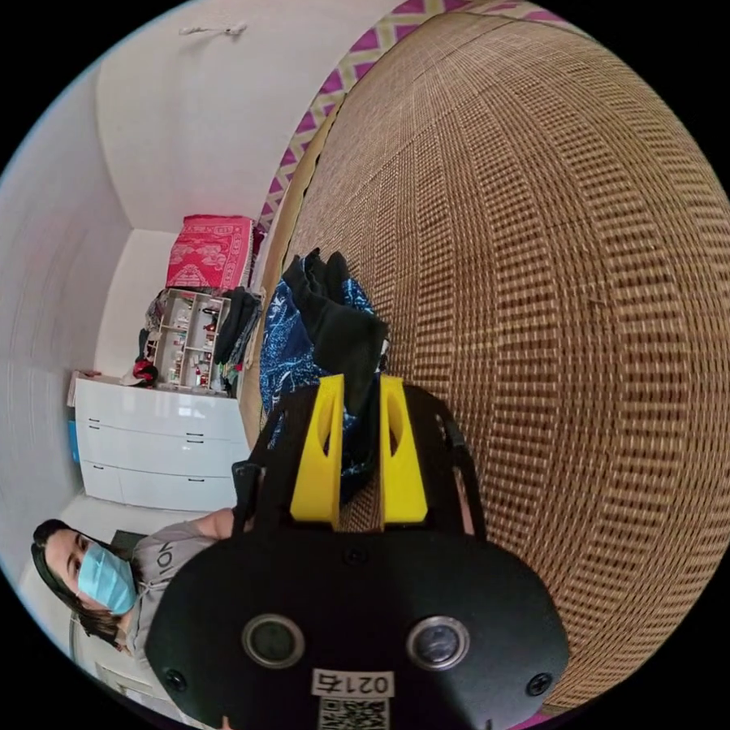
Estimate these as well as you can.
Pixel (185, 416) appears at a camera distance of 2.42 metres.
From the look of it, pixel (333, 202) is 0.54 metres from the camera.
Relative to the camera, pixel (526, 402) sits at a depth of 0.10 metres.
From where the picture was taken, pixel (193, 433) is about 2.46 metres away.
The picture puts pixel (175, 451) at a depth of 2.31 metres.
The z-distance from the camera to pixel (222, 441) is 2.67 metres.
